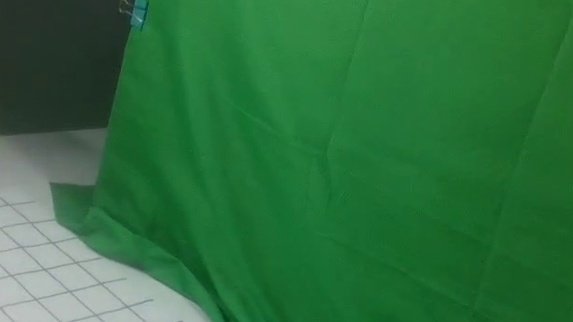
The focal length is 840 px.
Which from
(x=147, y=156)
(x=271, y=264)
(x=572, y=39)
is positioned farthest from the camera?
(x=147, y=156)

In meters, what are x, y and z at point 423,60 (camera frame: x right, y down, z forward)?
(0.116, -0.085, 0.729)

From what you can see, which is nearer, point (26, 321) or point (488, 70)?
point (488, 70)

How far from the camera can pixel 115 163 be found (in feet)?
3.310

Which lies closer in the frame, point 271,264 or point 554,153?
point 554,153

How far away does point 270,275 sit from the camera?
2.811ft

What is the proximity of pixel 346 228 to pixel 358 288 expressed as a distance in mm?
57

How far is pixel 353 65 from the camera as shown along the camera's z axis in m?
0.777

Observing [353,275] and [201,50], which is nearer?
[353,275]

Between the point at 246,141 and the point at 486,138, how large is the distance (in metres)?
0.268

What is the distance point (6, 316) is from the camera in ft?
2.637

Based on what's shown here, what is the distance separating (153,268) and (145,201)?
8.3 cm

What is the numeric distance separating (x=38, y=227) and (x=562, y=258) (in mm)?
597

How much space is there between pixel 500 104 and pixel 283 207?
0.823ft

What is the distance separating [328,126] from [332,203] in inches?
2.88

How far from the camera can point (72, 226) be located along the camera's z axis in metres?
0.996

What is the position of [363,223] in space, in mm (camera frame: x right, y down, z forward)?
(72, 58, 778)

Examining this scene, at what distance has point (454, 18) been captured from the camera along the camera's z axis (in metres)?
0.707

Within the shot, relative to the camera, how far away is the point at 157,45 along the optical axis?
0.947 meters

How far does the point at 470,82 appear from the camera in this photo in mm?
700

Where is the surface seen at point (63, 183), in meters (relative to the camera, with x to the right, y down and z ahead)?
(-0.291, 0.029, 1.102)

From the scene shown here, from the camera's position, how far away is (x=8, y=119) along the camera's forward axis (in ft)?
4.310

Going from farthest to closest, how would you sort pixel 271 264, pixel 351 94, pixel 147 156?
pixel 147 156, pixel 271 264, pixel 351 94
